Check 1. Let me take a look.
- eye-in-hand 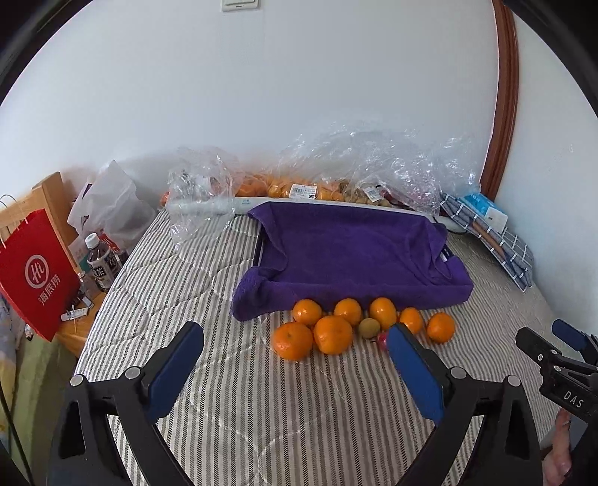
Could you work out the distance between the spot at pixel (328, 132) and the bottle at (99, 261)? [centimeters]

57.4 centimeters

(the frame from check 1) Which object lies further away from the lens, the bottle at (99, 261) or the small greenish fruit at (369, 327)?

the bottle

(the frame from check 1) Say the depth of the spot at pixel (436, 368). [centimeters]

6.8 centimeters

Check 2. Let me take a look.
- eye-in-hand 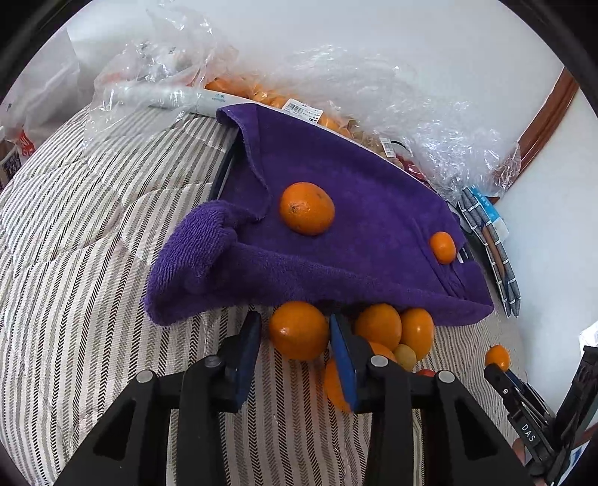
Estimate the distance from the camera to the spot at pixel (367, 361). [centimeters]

7.6 centimeters

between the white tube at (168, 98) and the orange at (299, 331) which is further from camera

the white tube

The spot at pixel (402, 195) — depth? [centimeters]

30.0 centimeters

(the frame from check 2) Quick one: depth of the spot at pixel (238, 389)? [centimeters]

6.6 centimeters

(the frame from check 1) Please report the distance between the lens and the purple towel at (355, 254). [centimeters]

36.7 centimeters

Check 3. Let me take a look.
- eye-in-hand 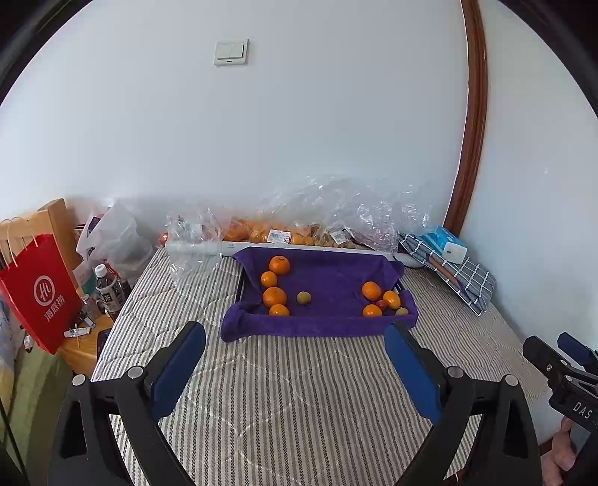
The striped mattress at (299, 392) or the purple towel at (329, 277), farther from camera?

the purple towel

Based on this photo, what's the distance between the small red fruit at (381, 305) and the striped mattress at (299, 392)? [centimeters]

22.7 centimeters

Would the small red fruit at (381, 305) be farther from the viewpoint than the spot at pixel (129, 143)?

nope

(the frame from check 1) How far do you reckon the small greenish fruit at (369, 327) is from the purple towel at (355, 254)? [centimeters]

15.0 centimeters

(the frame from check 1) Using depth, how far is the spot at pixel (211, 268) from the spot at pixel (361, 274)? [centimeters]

22.6 centimeters

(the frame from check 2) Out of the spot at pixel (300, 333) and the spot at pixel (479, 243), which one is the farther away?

the spot at pixel (479, 243)

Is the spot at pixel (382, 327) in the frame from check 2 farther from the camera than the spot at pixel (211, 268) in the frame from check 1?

nope

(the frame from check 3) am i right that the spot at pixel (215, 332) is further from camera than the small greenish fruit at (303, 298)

nope

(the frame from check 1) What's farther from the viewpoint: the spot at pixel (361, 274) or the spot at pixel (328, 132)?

the spot at pixel (328, 132)

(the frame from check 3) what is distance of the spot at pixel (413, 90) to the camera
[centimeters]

49.4 centimeters

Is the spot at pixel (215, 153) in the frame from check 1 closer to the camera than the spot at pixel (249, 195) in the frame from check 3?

yep

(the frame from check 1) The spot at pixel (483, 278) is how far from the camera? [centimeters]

34.2 centimeters

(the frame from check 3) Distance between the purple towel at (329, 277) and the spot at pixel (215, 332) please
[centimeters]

26.8 centimeters

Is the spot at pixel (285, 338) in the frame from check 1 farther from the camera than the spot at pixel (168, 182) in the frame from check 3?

nope

